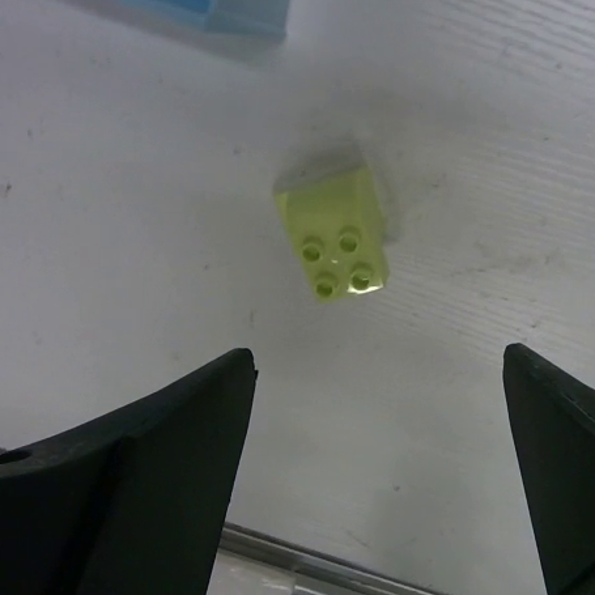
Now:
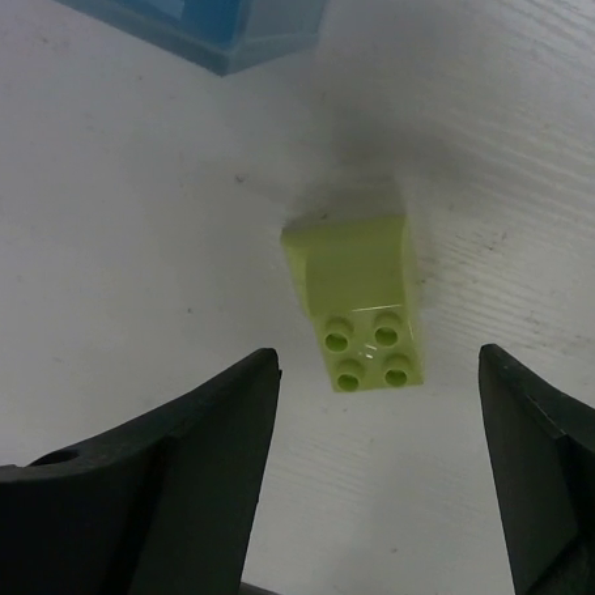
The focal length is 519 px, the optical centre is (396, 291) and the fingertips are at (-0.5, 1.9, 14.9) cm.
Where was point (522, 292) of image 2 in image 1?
[467, 222]
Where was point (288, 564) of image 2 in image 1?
[303, 510]
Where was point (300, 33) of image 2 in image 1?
[268, 24]
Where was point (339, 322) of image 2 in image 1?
[313, 240]
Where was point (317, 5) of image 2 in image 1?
[279, 7]
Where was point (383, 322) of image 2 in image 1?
[345, 234]
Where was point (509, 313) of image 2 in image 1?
[457, 240]
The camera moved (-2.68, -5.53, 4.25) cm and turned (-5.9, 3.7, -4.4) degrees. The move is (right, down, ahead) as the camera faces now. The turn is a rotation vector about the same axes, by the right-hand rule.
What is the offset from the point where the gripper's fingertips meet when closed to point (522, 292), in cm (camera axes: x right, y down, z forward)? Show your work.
In image 1: (467, 222)
Lens distortion: small
Corrected for the turn = (467, 222) rotated by (5.9, -3.7, 4.4) degrees = (441, 172)
Parallax in y = 172 - 292 = -120 px
Pixels from centre = 172 - 291 = -119 px
Depth = (focal length × move down - pixels from centre × move ahead) / parallax = (519 × (-5.53) - (-119) × 4.25) / (-120) = (-2870.07 - (-505.75)) / (-120) = -2364.32 / (-120) = 19.7 cm
Right of the camera = (x - centre x) × depth / focal length = (522 - 396) × 19.7 / 519 = 4.8 cm
Down from the camera = (y - centre y) × depth / focal length = (292 - 291) × 19.7 / 519 = 0.0 cm
Offset = (right, down, depth) - fingertips = (4.8, 0.0, 19.7) - (-0.5, 1.9, 14.9) = (5.3, -1.9, 4.8) cm
Between the fingers? no
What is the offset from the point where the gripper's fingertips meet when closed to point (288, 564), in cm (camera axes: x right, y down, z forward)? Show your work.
In image 1: (303, 510)
Lens distortion: small
Corrected for the turn = (303, 510) rotated by (5.9, -3.7, 4.4) degrees = (258, 443)
Parallax in y = 443 - 564 = -121 px
Pixels from centre = 443 - 291 = 152 px
Depth = (focal length × move down - pixels from centre × move ahead) / parallax = (519 × (-5.53) - 152 × 4.25) / (-121) = (-2870.07 - 646) / (-121) = -3516.07 / (-121) = 29.1 cm
Right of the camera ≈ -6.1 cm
Down from the camera ≈ 15.5 cm
Offset = (right, down, depth) - fingertips = (-6.1, 15.5, 29.1) - (-0.5, 1.9, 14.9) = (-5.6, 13.6, 14.2) cm
Between the fingers? no
